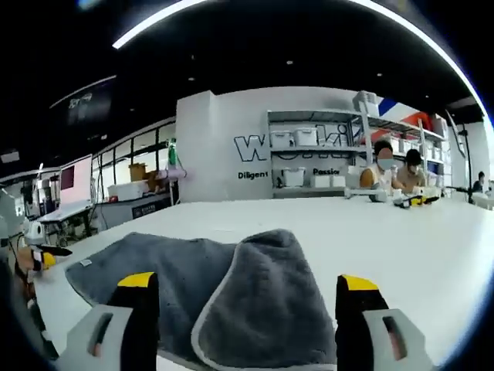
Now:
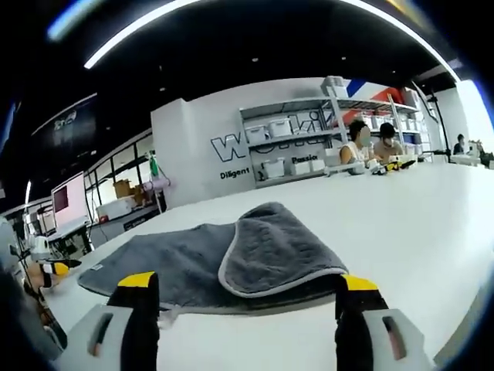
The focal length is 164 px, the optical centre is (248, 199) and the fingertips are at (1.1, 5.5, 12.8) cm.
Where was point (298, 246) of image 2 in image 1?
[295, 308]
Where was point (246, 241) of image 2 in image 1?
[238, 283]
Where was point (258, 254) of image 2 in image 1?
[245, 308]
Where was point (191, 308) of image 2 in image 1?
[161, 351]
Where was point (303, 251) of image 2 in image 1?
[299, 319]
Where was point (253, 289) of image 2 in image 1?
[225, 361]
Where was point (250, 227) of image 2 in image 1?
[249, 260]
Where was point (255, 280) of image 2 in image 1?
[232, 348]
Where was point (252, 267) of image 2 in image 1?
[233, 325]
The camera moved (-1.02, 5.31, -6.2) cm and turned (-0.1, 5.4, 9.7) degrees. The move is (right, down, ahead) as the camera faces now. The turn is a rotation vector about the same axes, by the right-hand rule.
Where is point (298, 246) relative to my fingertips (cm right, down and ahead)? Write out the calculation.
In image 1: (295, 308)
Lens distortion: too large to triangulate
Depth by eye ≈ 22.8 cm
Right of the camera ≈ 7.5 cm
Down from the camera ≈ 6.9 cm
Offset = (right, down, depth) − fingertips = (7.5, 6.9, 22.8) − (1.1, 5.5, 12.8) = (6.4, 1.4, 10.0) cm
Is that point where the fingertips would close? no
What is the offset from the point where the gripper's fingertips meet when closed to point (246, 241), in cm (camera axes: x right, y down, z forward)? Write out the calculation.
In image 1: (238, 283)
Lens distortion: too large to triangulate
Depth by eye ≈ 28.7 cm
Right of the camera ≈ -0.3 cm
Down from the camera ≈ 7.5 cm
Offset = (right, down, depth) − fingertips = (-0.3, 7.5, 28.7) − (1.1, 5.5, 12.8) = (-1.4, 2.0, 15.9) cm
Is that point where the fingertips would close? no
